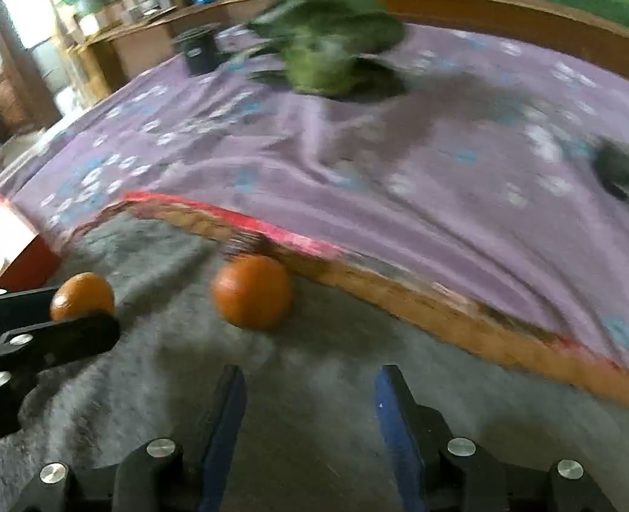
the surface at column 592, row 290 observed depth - 16.0 centimeters
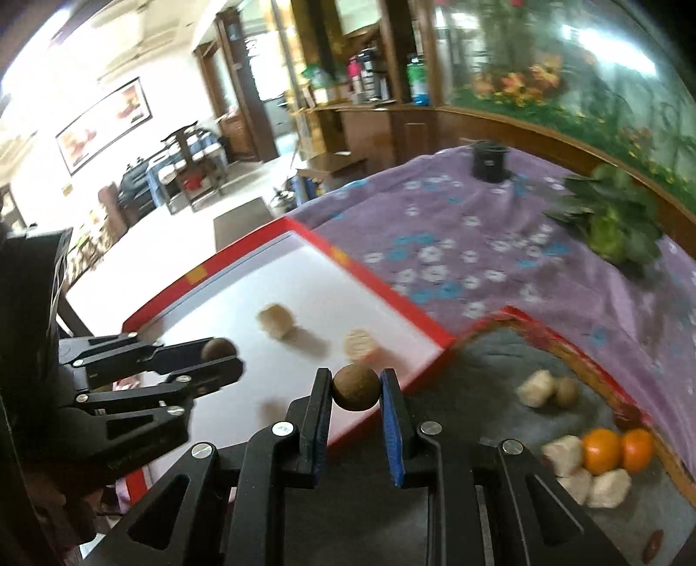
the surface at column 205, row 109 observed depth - 301.2 centimeters
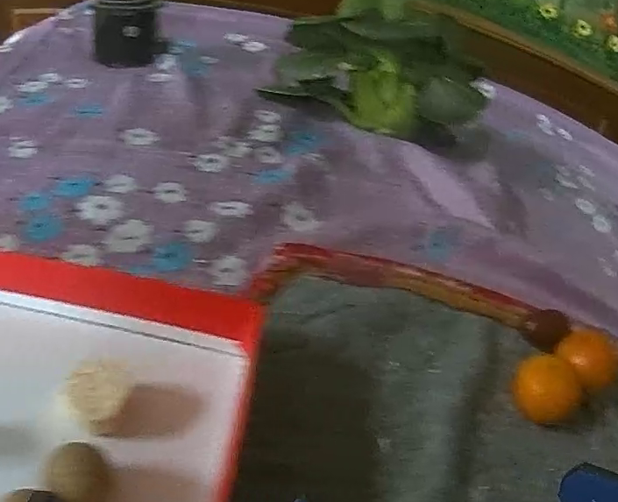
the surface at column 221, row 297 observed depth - 19.6 centimeters
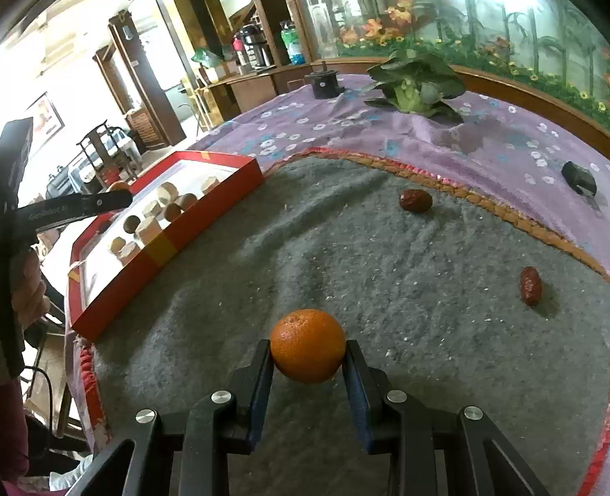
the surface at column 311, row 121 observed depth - 40.4 centimeters
